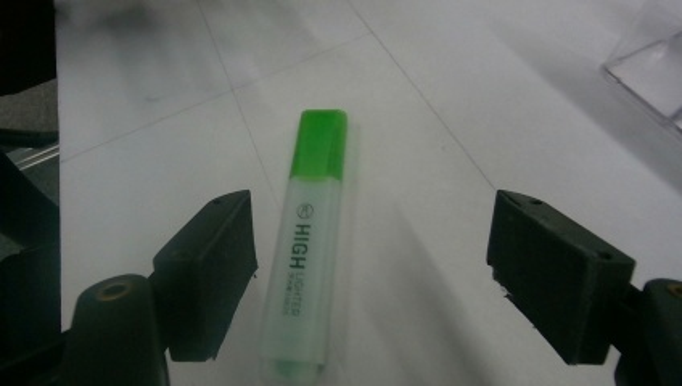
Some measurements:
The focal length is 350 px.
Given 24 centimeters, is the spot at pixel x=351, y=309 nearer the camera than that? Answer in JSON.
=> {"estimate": true}
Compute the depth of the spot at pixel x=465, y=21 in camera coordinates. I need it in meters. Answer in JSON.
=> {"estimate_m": 0.208}
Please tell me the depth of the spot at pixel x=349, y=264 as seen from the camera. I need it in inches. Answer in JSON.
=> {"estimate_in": 5.8}
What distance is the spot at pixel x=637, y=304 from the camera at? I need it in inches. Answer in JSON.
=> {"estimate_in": 2.6}
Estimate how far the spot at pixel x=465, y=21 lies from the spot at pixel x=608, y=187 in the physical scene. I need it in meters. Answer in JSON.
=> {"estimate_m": 0.123}
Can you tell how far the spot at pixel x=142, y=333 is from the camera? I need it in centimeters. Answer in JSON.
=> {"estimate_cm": 5.4}
